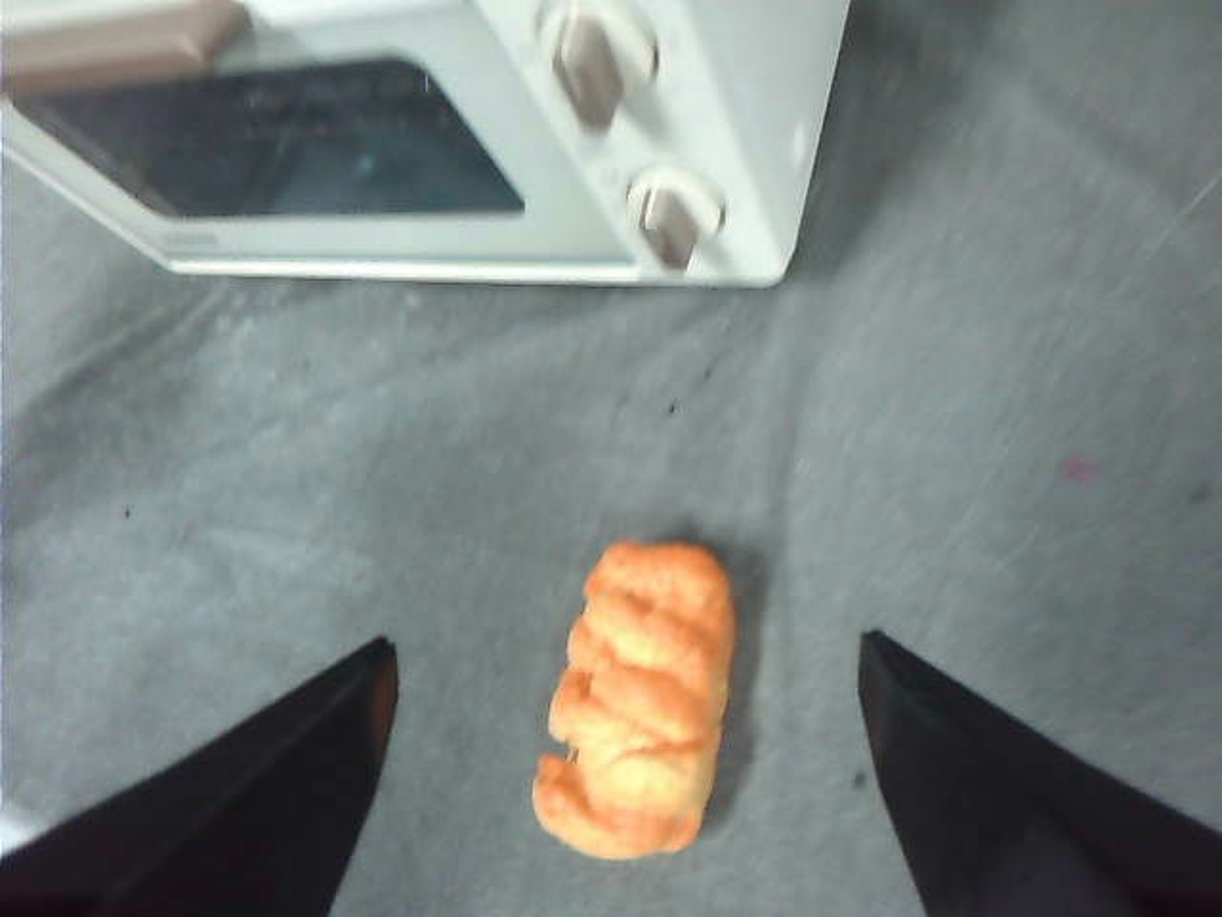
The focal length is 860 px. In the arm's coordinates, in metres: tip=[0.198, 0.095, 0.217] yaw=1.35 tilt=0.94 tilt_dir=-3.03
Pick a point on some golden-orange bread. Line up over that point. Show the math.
Golden-orange bread: at (638, 702)
Spot straight below the gripper: (871, 812)
Gap right in the image ≈ -0.062 m
Gap up in the image ≈ 0.031 m
Image right, in the arm's axes = (cos(yaw), sin(yaw)) = (cos(1.35), sin(1.35)) = (0.219, 0.976)
Image up, in the arm's axes = (-sin(yaw), cos(yaw)) = (-0.976, 0.219)
Move = gap right × image right + gap up × image up = -0.062 × (0.219, 0.976) + 0.031 × (-0.976, 0.219) = (-0.044, -0.054) m
Target = tip + move = (0.198, 0.095) + (-0.044, -0.054) = (0.154, 0.041) m
Length of the move = √((-0.044)² + (-0.054)²) = 0.070 m
Already lined up (within 0.02 m)? 0.070 ≥ 0.02, so no
